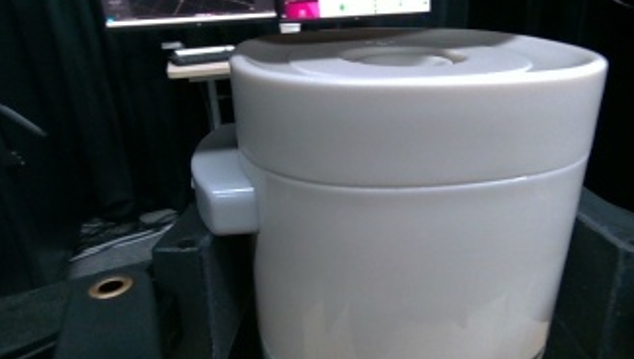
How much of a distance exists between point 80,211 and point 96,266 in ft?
1.18

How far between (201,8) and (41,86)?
676 mm

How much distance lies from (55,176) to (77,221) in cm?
24.8

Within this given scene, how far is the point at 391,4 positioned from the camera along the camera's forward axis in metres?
1.71

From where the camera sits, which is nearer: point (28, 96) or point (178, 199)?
point (28, 96)

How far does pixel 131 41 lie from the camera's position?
173.2cm

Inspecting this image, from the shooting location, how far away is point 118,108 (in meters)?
1.81

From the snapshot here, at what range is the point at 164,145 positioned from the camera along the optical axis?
187.4 centimetres

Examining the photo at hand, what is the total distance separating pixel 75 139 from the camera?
70.39 inches

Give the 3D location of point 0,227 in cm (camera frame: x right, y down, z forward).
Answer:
(-84.8, 12.8, 119.0)

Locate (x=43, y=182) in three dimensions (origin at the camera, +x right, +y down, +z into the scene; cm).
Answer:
(-92.6, 1.0, 149.4)

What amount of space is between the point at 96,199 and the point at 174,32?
2.629 feet

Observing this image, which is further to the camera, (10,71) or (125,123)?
(125,123)

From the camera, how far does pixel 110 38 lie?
67.49 inches

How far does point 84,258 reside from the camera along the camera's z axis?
1.67m

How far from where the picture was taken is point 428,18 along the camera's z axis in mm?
1801

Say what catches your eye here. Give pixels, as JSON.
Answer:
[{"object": "upright white canister", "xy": [410, 205]}]
